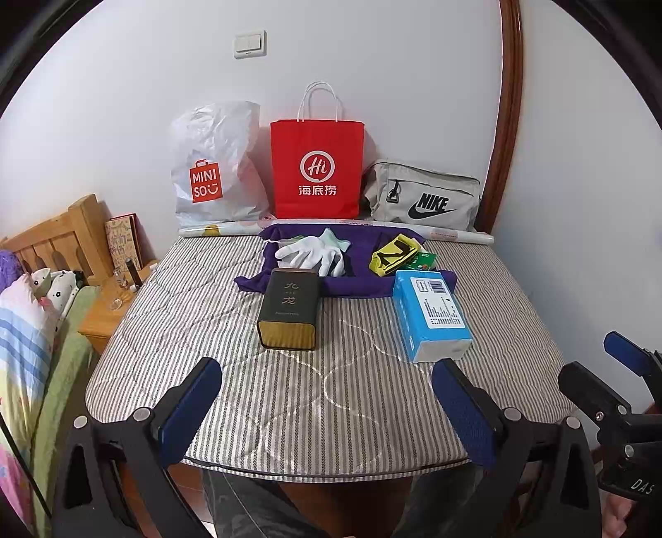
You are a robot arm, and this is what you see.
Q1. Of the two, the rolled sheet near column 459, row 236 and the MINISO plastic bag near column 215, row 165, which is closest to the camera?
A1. the MINISO plastic bag

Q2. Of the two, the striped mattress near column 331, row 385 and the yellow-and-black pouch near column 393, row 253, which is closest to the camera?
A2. the striped mattress

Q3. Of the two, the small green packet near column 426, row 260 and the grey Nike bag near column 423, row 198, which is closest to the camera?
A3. the small green packet

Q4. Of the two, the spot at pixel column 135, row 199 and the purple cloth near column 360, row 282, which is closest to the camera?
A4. the purple cloth near column 360, row 282

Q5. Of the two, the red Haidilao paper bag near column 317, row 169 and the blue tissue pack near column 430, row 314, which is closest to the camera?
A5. the blue tissue pack

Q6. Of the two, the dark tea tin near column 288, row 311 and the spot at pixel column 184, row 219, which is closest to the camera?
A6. the dark tea tin near column 288, row 311

